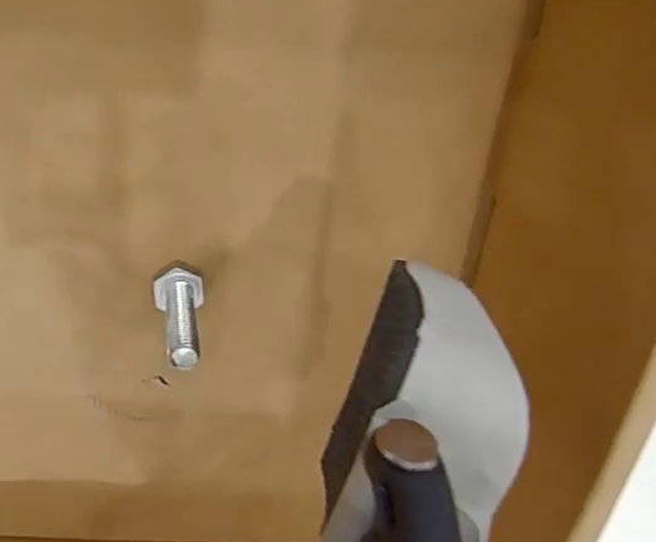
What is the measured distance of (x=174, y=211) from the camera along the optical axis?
155 millimetres

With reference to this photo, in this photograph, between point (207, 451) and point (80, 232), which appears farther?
point (207, 451)

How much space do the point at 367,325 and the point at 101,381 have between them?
3.18 inches

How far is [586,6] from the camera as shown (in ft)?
0.465

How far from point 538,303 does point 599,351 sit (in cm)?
2.2

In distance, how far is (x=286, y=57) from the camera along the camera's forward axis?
0.147 metres

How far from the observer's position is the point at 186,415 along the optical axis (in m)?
0.181

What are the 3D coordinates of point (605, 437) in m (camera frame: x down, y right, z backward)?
(0.033, 0.053, -0.131)

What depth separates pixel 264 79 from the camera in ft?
0.486

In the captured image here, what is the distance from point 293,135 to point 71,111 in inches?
2.19

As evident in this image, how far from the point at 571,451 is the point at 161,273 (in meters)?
0.106

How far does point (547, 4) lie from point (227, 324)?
11.1cm

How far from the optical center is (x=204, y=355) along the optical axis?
17.4 centimetres

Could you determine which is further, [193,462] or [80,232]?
[193,462]

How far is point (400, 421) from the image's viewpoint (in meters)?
0.091

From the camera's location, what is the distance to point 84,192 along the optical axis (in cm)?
14.7

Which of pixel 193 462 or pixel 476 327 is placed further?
pixel 193 462

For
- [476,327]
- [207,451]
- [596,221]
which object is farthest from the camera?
[207,451]

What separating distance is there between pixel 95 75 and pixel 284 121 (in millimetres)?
48

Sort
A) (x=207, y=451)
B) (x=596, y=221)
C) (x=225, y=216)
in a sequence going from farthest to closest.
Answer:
1. (x=207, y=451)
2. (x=225, y=216)
3. (x=596, y=221)

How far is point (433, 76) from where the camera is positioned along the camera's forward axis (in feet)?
0.519

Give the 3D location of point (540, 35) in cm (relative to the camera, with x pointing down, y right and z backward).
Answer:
(-5.4, 4.7, -15.6)

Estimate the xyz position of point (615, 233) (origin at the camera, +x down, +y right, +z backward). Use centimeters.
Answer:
(-0.7, 5.4, -13.2)
